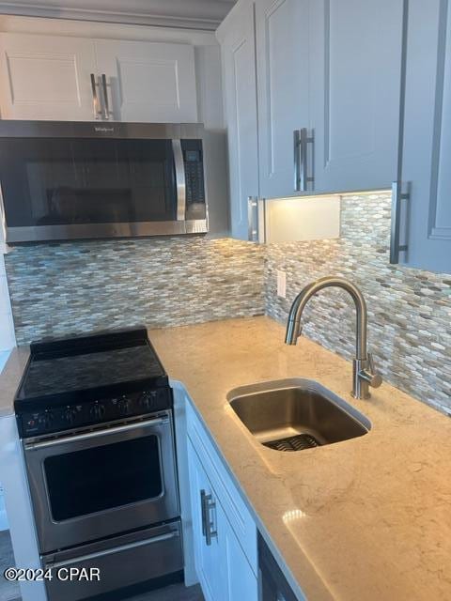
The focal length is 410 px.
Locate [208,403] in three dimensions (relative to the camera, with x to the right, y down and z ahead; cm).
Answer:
(-6, 34, 136)

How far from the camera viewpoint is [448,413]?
1162 mm

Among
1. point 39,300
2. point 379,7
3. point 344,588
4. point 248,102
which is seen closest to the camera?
point 344,588

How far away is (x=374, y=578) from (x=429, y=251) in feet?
1.89

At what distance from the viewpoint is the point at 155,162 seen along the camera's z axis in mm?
1728

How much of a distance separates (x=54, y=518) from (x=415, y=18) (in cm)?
188

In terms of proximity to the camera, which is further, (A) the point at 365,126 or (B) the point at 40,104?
(B) the point at 40,104

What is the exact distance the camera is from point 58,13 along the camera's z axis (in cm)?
168

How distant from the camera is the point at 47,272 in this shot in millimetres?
1999

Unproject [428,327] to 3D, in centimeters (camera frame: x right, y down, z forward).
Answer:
(59, 8, 119)

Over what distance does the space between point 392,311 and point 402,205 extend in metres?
0.60

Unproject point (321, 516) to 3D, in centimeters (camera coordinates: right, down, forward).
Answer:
(20, 44, 84)

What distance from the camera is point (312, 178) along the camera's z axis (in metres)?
1.13

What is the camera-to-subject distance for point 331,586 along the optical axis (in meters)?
0.68

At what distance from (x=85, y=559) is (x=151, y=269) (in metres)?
1.30

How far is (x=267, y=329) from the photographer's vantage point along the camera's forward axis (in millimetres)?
2150

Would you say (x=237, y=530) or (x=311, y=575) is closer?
(x=311, y=575)

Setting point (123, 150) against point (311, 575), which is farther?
point (123, 150)

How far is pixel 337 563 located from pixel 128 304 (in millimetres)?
1654

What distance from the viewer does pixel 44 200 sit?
5.34ft

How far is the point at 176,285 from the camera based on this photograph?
2209 millimetres

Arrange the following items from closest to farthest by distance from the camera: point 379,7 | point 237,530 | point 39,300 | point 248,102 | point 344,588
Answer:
point 344,588, point 379,7, point 237,530, point 248,102, point 39,300

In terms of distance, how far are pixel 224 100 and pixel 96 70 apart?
55 centimetres
